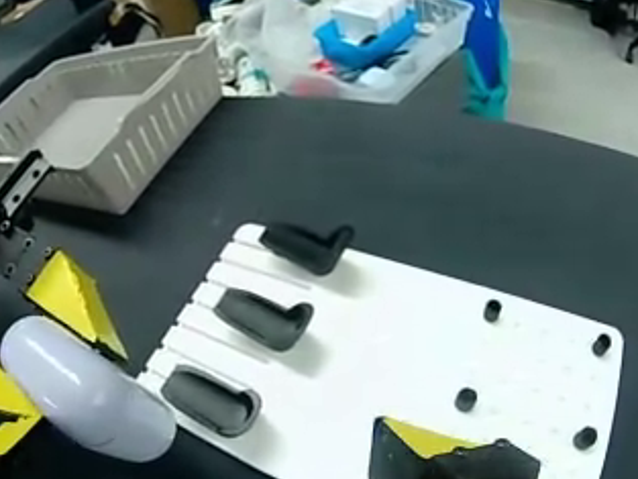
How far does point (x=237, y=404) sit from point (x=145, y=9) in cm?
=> A string stretched from point (x=145, y=9) to point (x=237, y=404) would measure 264.0cm.
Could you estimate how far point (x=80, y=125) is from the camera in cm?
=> The distance between the camera and point (x=80, y=125) comes out to 54.9cm.
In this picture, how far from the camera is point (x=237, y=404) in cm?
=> From the lens, point (x=237, y=404) is about 21.1cm away.
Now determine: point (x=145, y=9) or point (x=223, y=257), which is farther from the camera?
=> In this photo, of point (x=145, y=9) and point (x=223, y=257), the more distant one is point (x=145, y=9).
